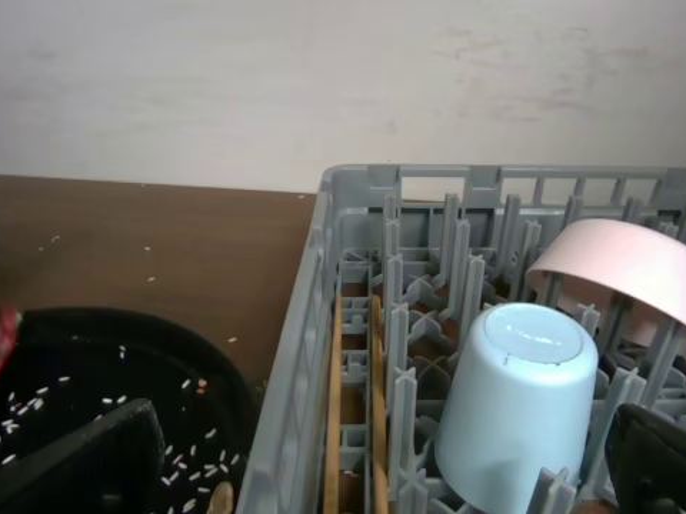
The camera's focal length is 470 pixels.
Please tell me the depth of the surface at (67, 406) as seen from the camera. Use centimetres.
about 32.9 centimetres

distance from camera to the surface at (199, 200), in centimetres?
about 64.9 centimetres

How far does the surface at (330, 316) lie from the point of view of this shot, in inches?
about 13.6 inches

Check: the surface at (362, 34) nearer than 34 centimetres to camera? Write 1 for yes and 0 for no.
0

